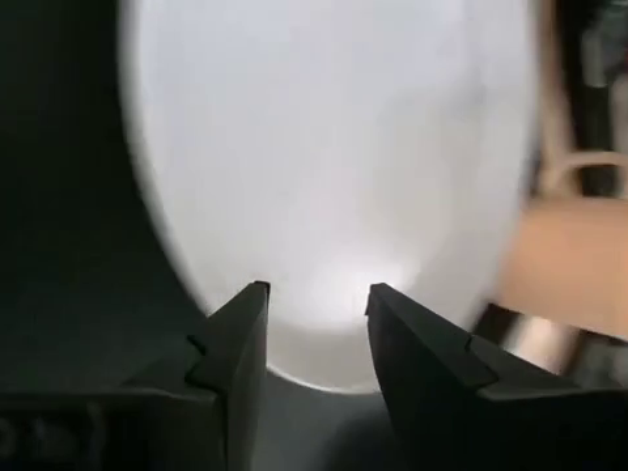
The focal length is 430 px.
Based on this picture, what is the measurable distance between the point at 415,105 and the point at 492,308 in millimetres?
183

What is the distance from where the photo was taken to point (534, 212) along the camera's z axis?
0.277m

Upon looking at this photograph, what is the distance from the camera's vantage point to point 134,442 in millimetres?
35

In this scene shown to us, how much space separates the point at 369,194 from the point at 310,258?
0.154 feet

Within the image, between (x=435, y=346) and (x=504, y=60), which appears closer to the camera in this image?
(x=435, y=346)

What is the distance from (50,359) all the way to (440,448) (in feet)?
0.387

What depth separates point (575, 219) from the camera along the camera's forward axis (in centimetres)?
26.1

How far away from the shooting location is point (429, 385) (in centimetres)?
7.2

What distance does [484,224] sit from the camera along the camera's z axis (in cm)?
27.0

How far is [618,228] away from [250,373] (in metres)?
0.254

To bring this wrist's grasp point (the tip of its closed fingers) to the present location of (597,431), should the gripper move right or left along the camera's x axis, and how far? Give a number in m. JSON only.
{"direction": "right", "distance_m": 0.022}

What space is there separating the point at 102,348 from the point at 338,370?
4.00 inches

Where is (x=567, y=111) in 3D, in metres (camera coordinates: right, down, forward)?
(0.209, -0.103, 0.363)

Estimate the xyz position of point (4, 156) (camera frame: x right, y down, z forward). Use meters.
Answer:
(-0.087, -0.022, 0.114)

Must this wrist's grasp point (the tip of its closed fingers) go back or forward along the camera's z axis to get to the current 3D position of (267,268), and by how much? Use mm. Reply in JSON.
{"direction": "forward", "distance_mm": 63}

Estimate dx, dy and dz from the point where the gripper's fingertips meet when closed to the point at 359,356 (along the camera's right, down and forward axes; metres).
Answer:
(0.018, 0.040, 0.098)

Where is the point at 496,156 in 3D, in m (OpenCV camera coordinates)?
(0.118, -0.051, 0.283)

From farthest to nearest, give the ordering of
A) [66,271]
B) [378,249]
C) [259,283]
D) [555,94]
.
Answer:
[555,94]
[378,249]
[66,271]
[259,283]

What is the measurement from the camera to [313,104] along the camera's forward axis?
180 millimetres

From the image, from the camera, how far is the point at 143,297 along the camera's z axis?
0.475ft

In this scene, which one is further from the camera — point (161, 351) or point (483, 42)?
point (483, 42)

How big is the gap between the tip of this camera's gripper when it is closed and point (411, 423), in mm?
37

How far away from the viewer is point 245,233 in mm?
163

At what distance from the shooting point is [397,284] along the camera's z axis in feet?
0.764

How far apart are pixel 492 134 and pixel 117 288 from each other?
245 millimetres

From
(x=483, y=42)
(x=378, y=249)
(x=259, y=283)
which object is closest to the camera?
(x=259, y=283)

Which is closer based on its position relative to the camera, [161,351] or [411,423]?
[411,423]
